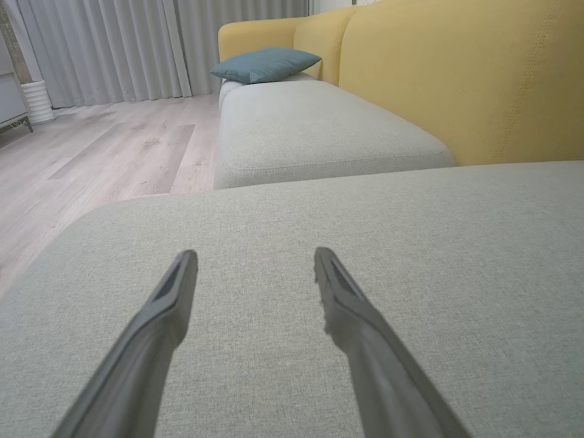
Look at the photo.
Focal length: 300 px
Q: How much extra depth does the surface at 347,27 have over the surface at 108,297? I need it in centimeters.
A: My estimate is 121.3 centimetres.
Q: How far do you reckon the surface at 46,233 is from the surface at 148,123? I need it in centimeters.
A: That's roughly 166.2 centimetres.
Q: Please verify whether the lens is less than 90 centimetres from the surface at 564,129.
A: Yes.
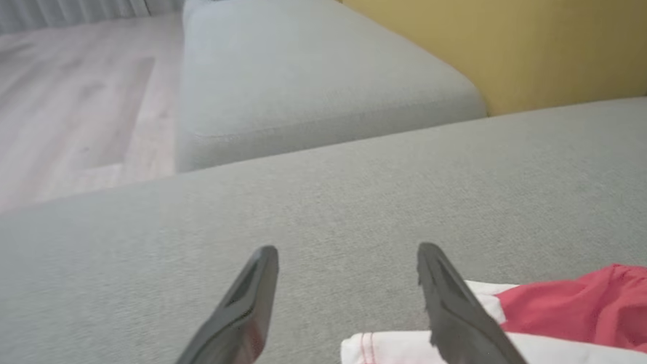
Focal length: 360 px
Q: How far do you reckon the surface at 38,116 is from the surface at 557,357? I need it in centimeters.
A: That's roughly 195.1 centimetres.
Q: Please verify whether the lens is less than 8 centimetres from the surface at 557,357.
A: No.
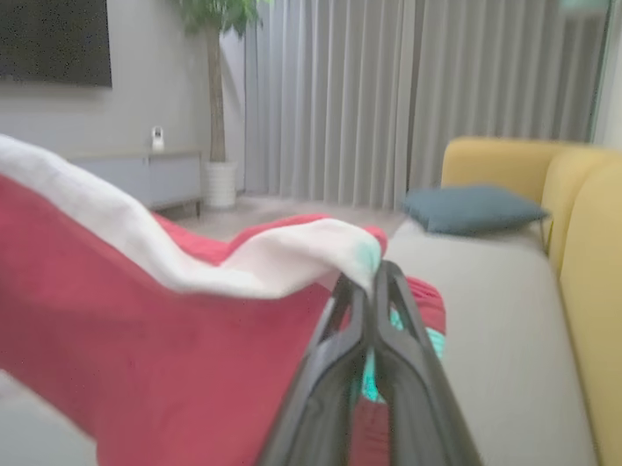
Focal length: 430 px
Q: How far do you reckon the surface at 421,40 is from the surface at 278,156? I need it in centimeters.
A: That's roughly 164.5 centimetres.
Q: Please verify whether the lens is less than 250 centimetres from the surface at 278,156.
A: No.
